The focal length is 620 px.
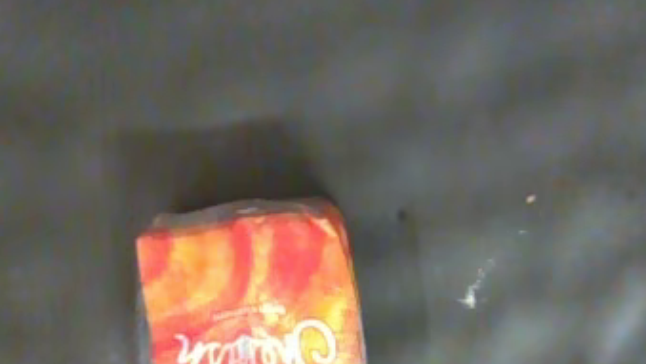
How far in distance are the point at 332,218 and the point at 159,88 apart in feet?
0.204

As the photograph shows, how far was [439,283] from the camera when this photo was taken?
0.175 meters

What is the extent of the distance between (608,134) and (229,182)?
10.5 cm

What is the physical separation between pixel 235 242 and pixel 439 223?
0.058 metres

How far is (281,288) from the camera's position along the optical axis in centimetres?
15.5

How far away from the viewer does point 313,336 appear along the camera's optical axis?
155 mm

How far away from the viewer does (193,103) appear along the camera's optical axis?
177mm

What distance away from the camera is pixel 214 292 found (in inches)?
6.12

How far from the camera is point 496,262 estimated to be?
17.3 cm

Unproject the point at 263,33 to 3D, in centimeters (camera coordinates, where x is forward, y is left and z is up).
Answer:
(17.4, 1.6, 4.0)

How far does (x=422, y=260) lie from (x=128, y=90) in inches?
3.78

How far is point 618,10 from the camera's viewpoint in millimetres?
167

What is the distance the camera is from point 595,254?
17.1cm

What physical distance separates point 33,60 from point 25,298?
70mm

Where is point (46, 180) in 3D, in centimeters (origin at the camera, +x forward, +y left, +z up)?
(18.1, 8.1, 0.0)

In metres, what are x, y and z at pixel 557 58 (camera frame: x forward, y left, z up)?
(0.169, -0.062, 0.033)

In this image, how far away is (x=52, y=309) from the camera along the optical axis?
0.183 metres
